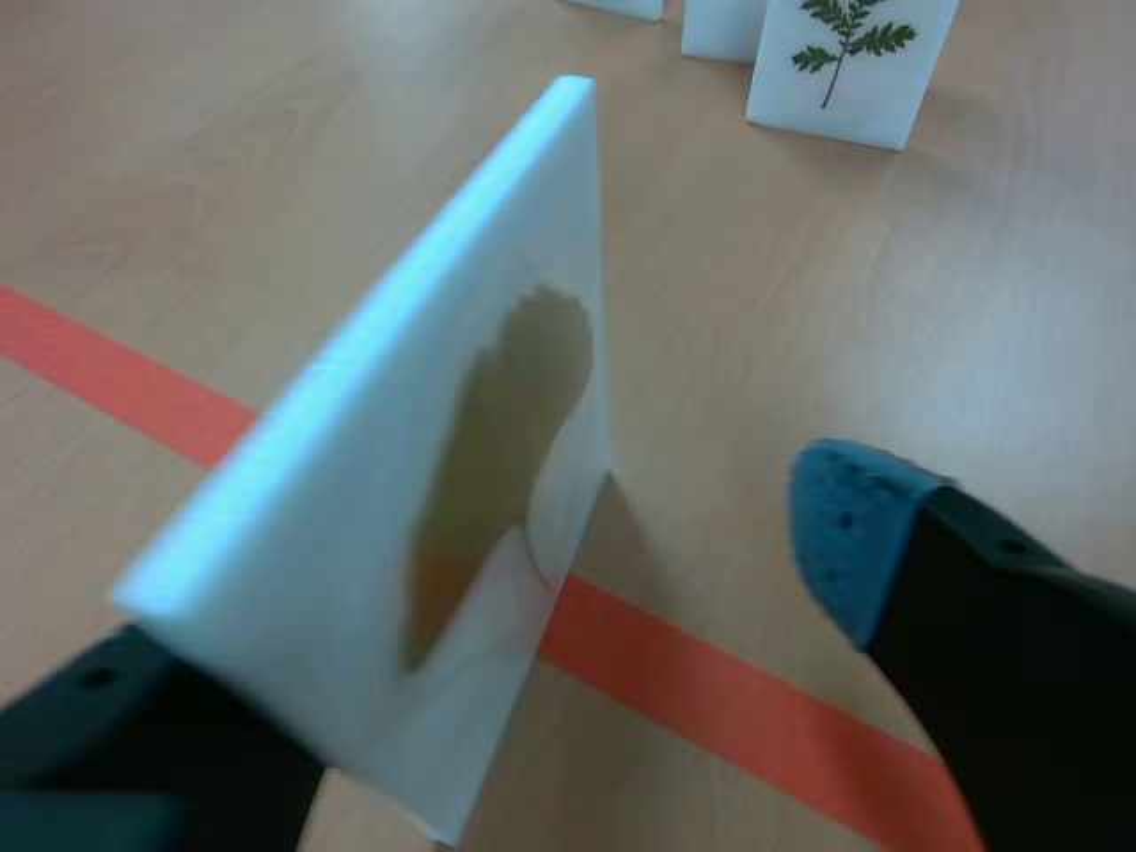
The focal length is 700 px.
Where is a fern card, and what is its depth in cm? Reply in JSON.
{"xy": [845, 66], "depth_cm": 22.7}
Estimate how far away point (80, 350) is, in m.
0.203
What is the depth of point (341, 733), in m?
0.081
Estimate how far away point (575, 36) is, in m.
0.299
